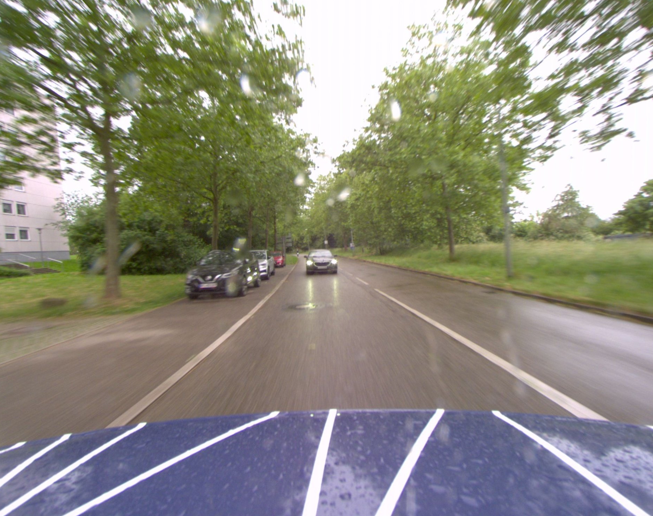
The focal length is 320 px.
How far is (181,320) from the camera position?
7988 millimetres

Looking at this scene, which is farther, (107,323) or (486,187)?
(486,187)

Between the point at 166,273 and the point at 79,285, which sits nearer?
the point at 79,285

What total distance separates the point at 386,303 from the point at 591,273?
251 inches

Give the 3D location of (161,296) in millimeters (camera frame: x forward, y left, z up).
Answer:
(11883, 6037, -1397)

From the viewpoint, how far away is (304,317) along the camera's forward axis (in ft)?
25.9

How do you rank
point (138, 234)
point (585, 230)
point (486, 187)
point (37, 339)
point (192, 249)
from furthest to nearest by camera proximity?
point (585, 230) → point (192, 249) → point (138, 234) → point (486, 187) → point (37, 339)

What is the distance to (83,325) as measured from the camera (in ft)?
26.3

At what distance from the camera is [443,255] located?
21.8 meters

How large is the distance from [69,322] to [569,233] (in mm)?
59756

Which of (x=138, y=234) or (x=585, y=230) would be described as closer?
(x=138, y=234)

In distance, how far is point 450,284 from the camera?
12.3m

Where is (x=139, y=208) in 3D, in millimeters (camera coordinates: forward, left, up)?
(19516, 11307, 2987)

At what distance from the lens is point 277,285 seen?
14.3 meters

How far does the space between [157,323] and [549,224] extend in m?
60.3

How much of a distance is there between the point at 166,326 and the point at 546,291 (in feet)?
31.8

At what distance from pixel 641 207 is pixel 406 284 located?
105 ft

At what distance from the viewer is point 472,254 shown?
17982 millimetres

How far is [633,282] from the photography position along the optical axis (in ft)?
27.0

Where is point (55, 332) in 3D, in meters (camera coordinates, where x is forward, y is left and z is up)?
(7.56, 6.26, -1.72)

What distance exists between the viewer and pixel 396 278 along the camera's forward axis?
15.4m

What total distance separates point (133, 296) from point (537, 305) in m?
13.5

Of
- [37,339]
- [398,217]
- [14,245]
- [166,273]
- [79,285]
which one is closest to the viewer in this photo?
[37,339]
